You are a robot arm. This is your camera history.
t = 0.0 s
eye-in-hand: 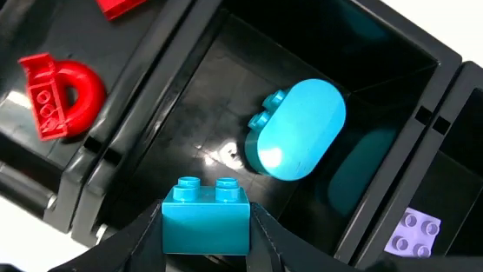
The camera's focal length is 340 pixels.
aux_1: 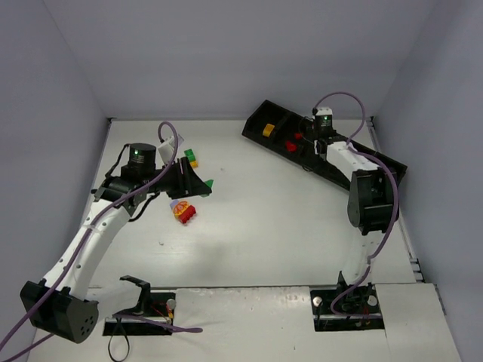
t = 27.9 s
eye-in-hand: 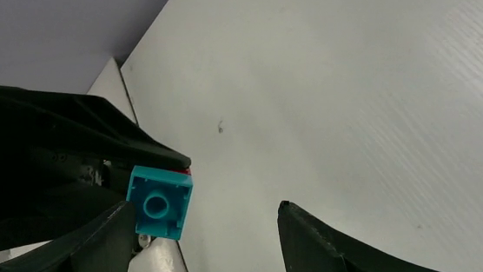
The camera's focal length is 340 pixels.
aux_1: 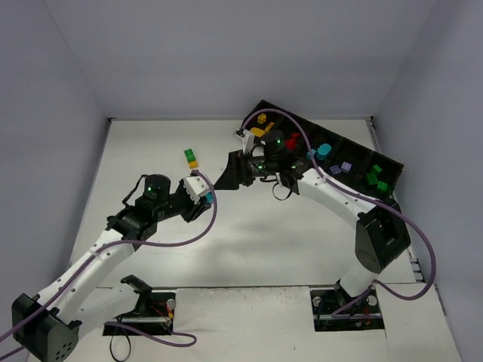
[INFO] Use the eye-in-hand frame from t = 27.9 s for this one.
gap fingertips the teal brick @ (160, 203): 3.7 cm
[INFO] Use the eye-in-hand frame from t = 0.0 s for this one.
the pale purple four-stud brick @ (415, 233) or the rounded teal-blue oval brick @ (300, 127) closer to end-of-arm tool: The rounded teal-blue oval brick
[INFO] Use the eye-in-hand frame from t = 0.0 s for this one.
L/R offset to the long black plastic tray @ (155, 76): Left by 2.1 cm
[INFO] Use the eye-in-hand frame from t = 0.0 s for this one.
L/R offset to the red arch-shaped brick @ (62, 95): Left by 8.4 cm
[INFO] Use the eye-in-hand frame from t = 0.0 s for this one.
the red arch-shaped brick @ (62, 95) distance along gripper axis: 7.6 cm
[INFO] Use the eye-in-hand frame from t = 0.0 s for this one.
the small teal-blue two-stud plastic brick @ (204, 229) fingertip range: 2.4 cm
